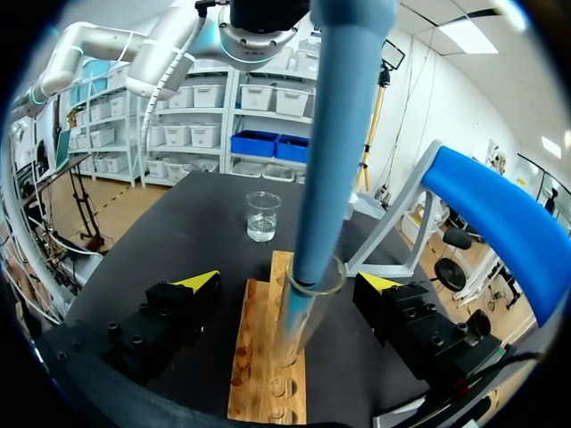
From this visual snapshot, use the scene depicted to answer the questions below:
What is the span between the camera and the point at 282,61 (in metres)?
1.270

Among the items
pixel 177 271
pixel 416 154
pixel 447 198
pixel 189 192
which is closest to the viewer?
pixel 447 198

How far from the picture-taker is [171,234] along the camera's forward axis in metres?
0.338

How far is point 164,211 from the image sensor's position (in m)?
0.394

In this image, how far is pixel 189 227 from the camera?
0.367m

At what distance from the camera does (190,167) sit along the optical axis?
1776 millimetres

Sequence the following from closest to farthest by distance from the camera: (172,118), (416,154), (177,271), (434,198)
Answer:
1. (434,198)
2. (177,271)
3. (172,118)
4. (416,154)

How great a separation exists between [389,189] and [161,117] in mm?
3364

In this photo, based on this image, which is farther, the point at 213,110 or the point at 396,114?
the point at 396,114

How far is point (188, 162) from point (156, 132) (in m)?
0.554

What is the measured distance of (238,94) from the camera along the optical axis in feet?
4.966

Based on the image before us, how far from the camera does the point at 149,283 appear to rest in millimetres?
227

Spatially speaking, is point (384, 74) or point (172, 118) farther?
point (172, 118)

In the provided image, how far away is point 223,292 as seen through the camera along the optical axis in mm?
256

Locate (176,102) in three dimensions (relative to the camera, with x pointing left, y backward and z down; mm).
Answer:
(1187, -1476, -1118)

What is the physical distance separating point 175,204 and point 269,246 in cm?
27.9

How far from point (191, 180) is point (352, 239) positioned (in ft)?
1.717

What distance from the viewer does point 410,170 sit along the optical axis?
7.625 feet

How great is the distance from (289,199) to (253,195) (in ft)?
0.641

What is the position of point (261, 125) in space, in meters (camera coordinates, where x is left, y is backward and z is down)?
(0.329, -2.076, -0.995)

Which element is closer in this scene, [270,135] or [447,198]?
[447,198]

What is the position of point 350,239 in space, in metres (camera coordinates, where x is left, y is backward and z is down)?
(-0.143, -0.425, 0.072)

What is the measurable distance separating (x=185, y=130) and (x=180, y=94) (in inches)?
16.24
